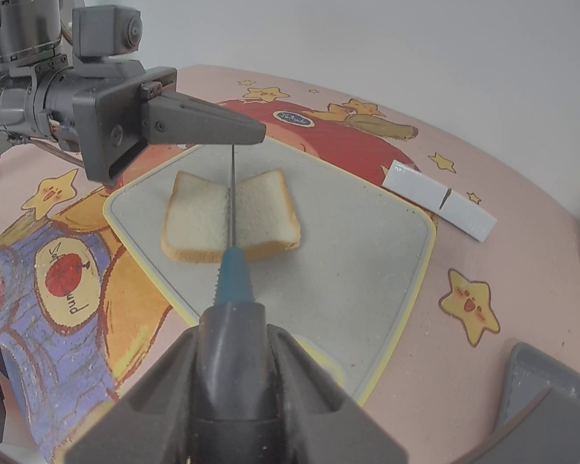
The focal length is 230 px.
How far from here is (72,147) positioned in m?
0.105

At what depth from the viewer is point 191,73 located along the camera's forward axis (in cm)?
45.3

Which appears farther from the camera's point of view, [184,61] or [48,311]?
[184,61]

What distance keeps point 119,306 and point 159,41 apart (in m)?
0.842

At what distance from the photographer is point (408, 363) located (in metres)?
0.134

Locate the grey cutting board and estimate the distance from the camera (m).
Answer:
(379,254), 0.180 m

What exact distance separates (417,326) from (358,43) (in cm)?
43.5

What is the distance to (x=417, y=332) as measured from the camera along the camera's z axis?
147mm

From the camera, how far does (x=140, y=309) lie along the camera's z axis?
0.127 meters

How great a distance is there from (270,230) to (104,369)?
0.148 meters

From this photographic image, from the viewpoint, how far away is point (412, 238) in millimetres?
194

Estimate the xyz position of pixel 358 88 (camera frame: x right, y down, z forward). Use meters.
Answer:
(0.144, -0.269, 0.392)

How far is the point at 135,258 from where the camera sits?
0.485 feet

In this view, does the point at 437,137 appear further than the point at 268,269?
Yes

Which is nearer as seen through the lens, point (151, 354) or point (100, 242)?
point (151, 354)

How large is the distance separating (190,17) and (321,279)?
2.347 feet

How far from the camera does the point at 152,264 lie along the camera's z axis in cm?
14.7

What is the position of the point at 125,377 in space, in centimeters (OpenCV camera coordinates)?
(-9.2, 9.1, 10.0)
